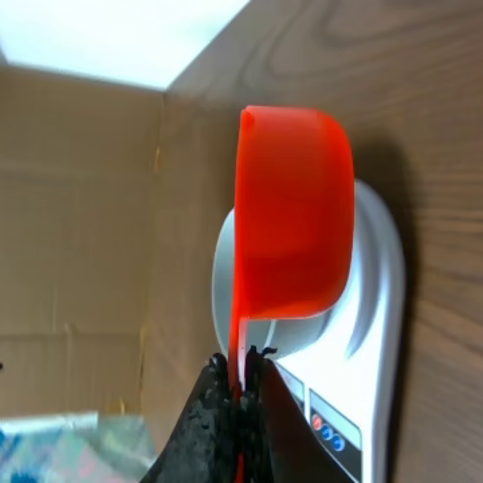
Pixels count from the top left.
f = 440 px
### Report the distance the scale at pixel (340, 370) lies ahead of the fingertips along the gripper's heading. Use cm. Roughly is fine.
Around 16cm forward.

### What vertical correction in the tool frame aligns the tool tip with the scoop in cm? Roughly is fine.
That's 4cm up, gripper frame.

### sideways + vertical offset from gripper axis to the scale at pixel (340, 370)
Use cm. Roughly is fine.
It's 8cm right and 13cm down in the gripper's frame.

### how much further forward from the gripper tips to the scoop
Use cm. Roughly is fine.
Close to 3cm.

